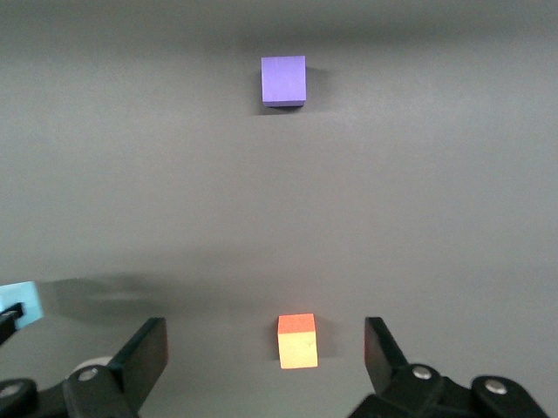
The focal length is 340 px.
1. Compute the depth of the point at x=69, y=387 in camera coordinates. I need it in inches.
3.9
2. What is the distance between the camera and the point at x=316, y=206 (inches)?
21.8
3. What is the depth value of the point at x=183, y=276 (inches)?
22.9
4. The point at x=448, y=214 closer than 10 inches to the lens? (Y/N)
N
